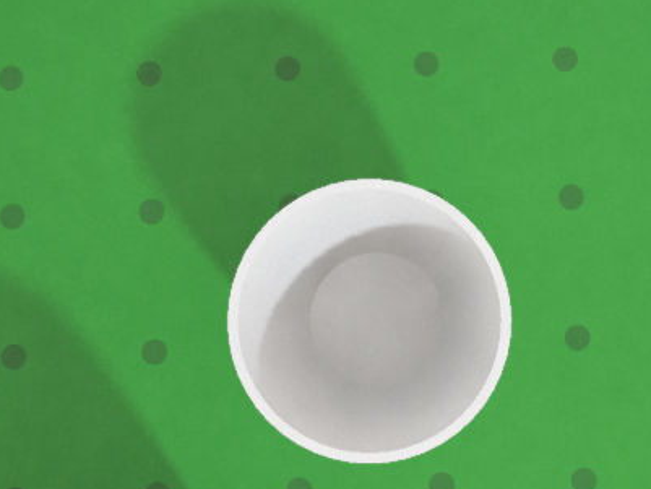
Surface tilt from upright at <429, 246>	11°
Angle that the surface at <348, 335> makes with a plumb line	90°
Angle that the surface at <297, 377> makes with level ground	80°
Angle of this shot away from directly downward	6°
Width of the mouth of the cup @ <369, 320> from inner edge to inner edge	6.8 cm
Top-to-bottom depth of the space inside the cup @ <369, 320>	8.3 cm
